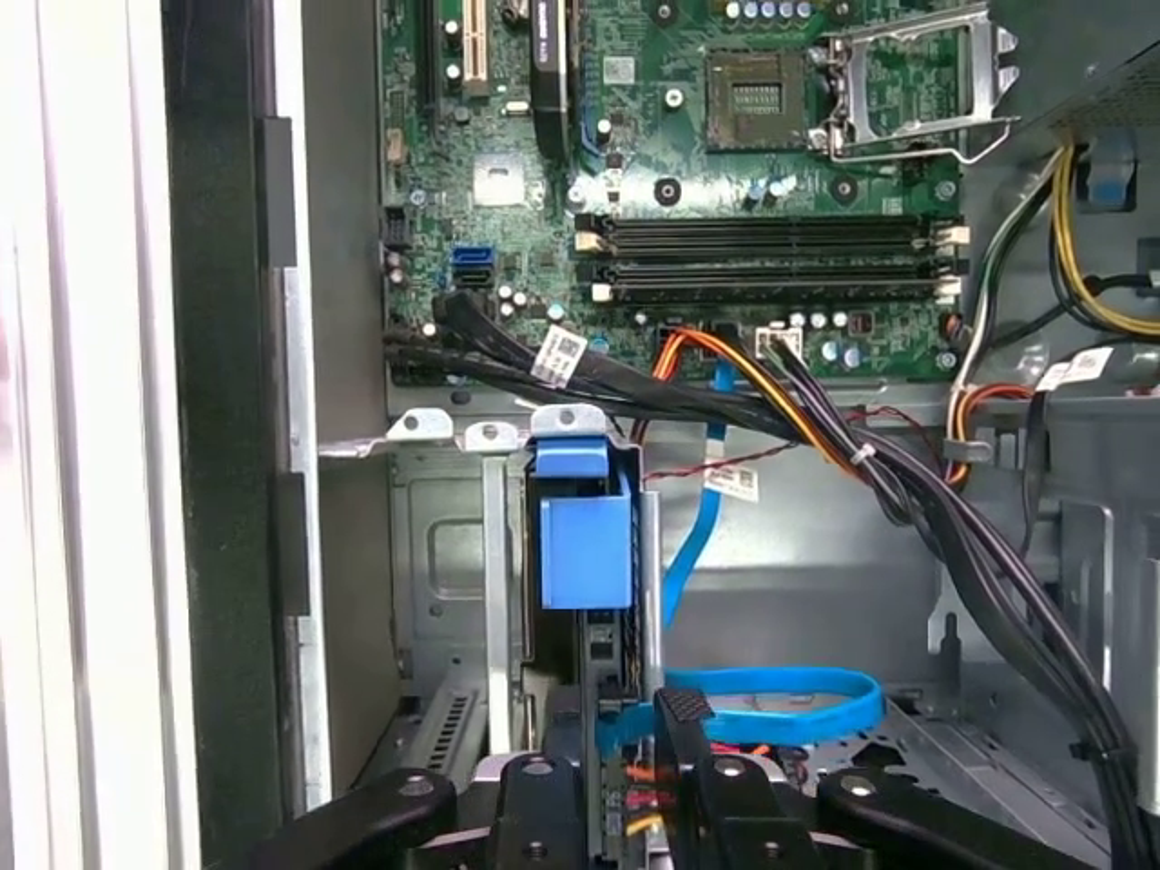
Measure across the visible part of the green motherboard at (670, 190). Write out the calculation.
Actual span ≈ 24.3 cm
Edges: (383, 190), (957, 190)
Span in the image = 957 − 383 = 574 px
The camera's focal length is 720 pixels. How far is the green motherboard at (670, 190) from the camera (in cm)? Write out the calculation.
Distance = focal length × actual span ÷ span in the image = 720 × 24.3 ÷ 574 = 30.5 cm
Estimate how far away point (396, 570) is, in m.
0.322
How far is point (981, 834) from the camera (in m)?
0.098
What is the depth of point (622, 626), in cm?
17.6
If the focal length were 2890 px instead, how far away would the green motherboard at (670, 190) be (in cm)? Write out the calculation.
Distance = focal length × actual span ÷ span in the image = 2890 × 24.3 ÷ 574 = 122.3 cm
